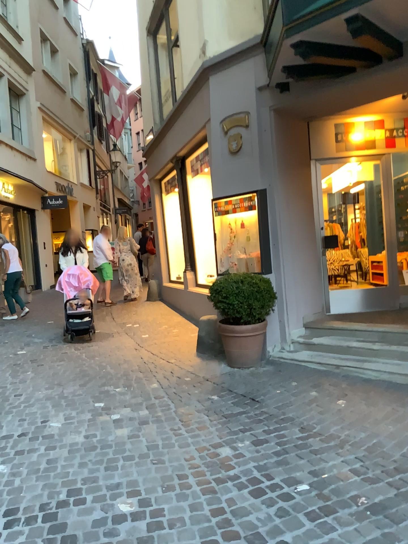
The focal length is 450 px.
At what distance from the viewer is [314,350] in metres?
4.91

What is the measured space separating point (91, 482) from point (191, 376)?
2.08m

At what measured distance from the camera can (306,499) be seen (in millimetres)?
2377

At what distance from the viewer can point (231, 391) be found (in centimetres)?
413

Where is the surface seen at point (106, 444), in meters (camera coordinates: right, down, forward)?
(-0.67, 1.23, 3.12)

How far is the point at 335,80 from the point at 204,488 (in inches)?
151

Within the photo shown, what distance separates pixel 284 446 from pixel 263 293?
6.46 feet

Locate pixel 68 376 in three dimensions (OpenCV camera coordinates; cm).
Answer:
(-141, 115, 472)

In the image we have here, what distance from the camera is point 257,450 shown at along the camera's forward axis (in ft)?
9.66

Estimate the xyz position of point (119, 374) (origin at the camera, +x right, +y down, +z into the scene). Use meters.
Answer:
(-0.89, 1.14, 4.77)

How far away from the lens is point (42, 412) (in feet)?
12.3

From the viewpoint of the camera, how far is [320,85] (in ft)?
14.8

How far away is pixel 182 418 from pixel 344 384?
157 cm

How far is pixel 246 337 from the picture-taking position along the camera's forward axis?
473cm

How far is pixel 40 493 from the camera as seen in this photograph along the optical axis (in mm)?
2537

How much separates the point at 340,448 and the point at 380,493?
52cm

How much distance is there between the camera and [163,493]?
2492 millimetres
